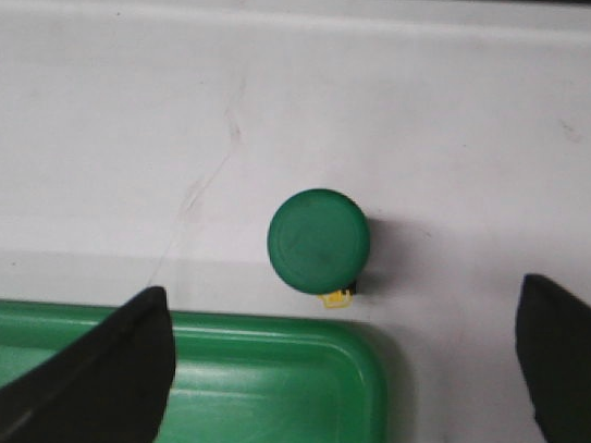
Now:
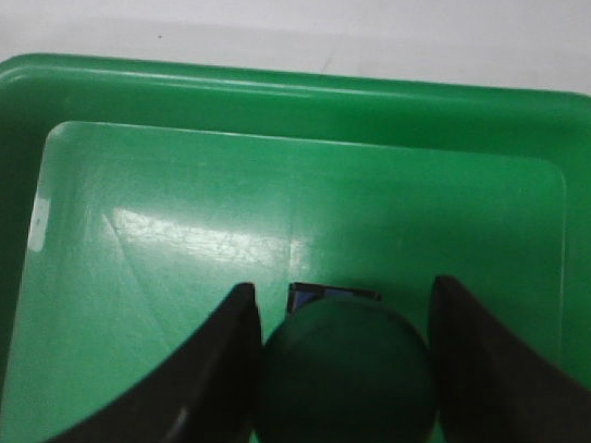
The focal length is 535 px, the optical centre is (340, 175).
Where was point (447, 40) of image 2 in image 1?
[249, 261]
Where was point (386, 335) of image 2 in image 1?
moved
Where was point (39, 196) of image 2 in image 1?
out of view
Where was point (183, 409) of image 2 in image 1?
on the gripper
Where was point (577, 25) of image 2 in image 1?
hidden
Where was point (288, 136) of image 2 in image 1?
hidden
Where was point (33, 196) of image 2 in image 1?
out of view
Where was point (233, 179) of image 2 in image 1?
hidden
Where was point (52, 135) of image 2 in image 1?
out of view
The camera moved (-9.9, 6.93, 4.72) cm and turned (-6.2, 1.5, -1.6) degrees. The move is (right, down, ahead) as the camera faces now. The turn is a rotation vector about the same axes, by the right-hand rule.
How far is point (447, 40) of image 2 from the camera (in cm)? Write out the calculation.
Same point in image 1: (249, 261)
Lens distortion: small
Corrected for the turn = (249, 261) rotated by (6.2, -1.5, 1.6) degrees = (234, 200)
Shift in x = 234 - 447 = -213 px
Pixels from centre = 234 - 340 = -106 px
Depth = (focal length × move right - pixels from centre × move ahead) / shift = (535 × (-9.9) - (-106) × 4.72) / (-213) = (-5296.5 - (-500.32)) / (-213) = -4796.18 / (-213) = 22.5 cm
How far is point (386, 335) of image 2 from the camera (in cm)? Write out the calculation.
Same point in image 1: it moved, so can't triangulate
Estimated depth ≈ 9.9 cm
